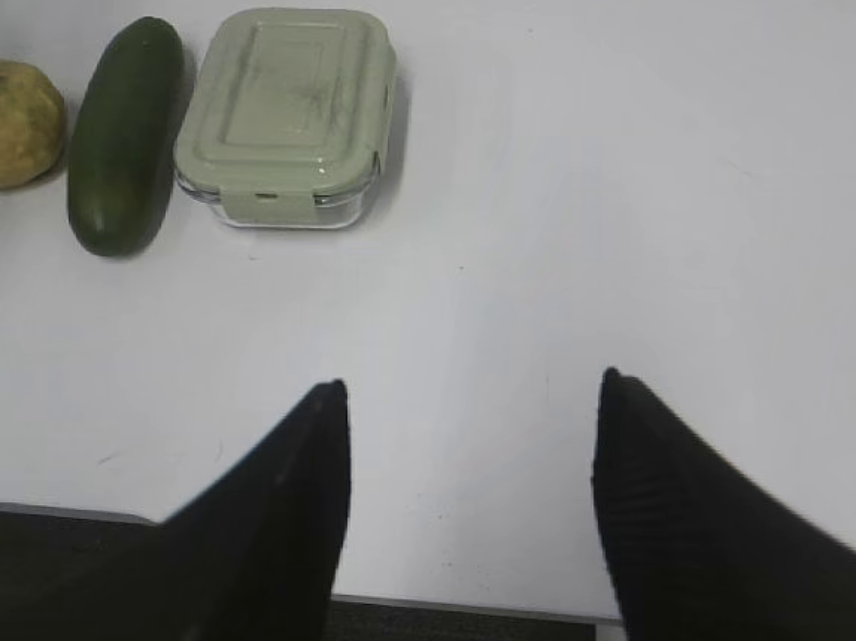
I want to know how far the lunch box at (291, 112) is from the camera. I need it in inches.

It's 15.1in away.

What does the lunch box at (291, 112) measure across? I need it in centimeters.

10.6cm

